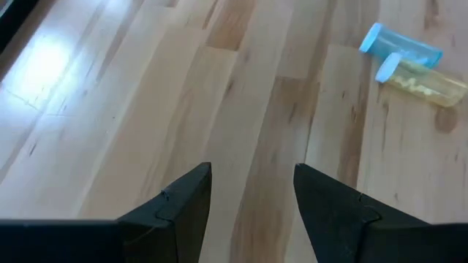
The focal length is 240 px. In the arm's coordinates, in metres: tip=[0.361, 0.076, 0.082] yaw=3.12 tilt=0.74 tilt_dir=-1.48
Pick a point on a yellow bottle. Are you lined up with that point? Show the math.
Yellow bottle: pixel (406, 75)
Spot straight below the gripper: (259, 198)
Gap right in the picture ≈ 0.135 m
Gap up in the picture ≈ 0.103 m
Picture right, in the arm's axes = (cos(yaw), sin(yaw)) = (cos(3.12), sin(3.12)) = (-1.000, 0.022)
Picture up, in the arm's axes = (-sin(yaw), cos(yaw)) = (-0.022, -1.000)
Move = gap right * picture right + gap up * picture up = 0.135 * (-1.000, 0.022) + 0.103 * (-0.022, -1.000) = (-0.137, -0.100) m
Target = tip + move = (0.361, 0.076) + (-0.137, -0.100) = (0.224, -0.024) m
Length of the move = sqrt((-0.137)^2 + (-0.100)^2) = 0.170 m
Lined up (within 0.02 m)? 0.170 >= 0.02, so no
